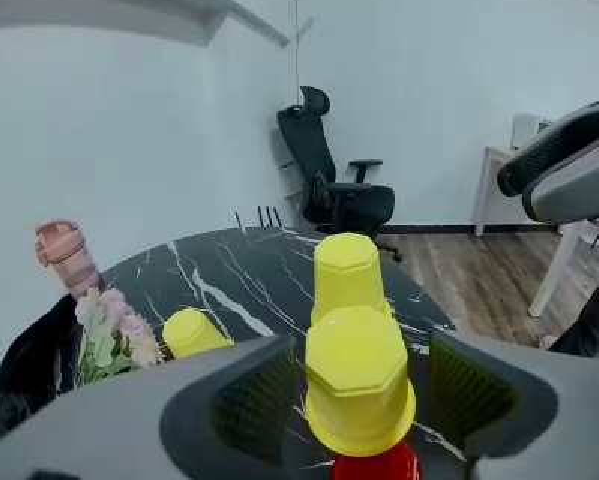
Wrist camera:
In this picture, how far from the camera is the yellow cup located at column 358, row 372?
A) 15.1 cm
B) 27.5 cm
C) 50.2 cm
D) 8.3 cm
D) 8.3 cm
i need the depth for the office chair located at column 335, row 185
A) 109.6 cm
B) 77.2 cm
A) 109.6 cm
Which is the more faraway one, pixel column 446, row 60 or pixel column 521, row 222?
A) pixel column 446, row 60
B) pixel column 521, row 222
B) pixel column 521, row 222
